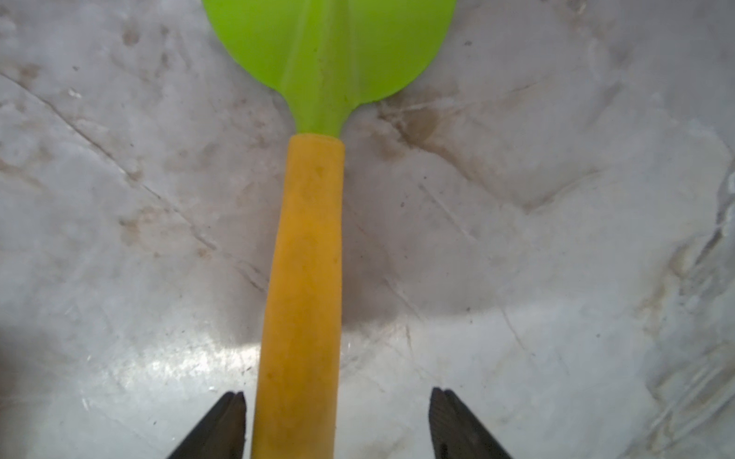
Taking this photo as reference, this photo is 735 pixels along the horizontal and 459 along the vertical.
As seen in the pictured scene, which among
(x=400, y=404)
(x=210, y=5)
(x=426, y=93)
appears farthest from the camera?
(x=400, y=404)

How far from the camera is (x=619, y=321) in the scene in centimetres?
14.3

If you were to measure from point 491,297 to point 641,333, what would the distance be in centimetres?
7.4

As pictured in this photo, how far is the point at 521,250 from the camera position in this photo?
12.6 centimetres

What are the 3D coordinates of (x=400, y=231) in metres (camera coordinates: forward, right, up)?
(0.114, 0.011, -0.001)

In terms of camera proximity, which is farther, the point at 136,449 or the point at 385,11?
the point at 136,449

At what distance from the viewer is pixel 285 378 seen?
79mm

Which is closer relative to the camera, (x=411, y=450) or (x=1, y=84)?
(x=1, y=84)

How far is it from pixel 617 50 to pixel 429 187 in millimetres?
77

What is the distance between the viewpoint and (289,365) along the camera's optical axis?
0.260 feet

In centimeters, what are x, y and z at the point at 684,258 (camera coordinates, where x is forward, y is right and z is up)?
(14.2, 13.0, -1.1)

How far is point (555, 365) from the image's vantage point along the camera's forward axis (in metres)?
0.142

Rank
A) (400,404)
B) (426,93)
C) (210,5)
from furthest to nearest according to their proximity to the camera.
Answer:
(400,404), (426,93), (210,5)

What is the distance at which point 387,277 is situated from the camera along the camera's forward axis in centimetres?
11.7

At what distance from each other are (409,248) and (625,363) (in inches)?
4.48

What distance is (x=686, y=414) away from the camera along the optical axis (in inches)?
6.44

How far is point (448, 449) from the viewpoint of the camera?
86 millimetres

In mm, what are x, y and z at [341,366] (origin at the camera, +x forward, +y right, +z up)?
(121, -11, -50)

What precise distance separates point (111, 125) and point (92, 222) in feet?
0.097

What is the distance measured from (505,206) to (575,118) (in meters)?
0.037

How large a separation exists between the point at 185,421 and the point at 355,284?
3.20 inches

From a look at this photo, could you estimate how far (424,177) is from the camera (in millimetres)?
111

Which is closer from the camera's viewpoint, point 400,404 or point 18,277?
point 18,277
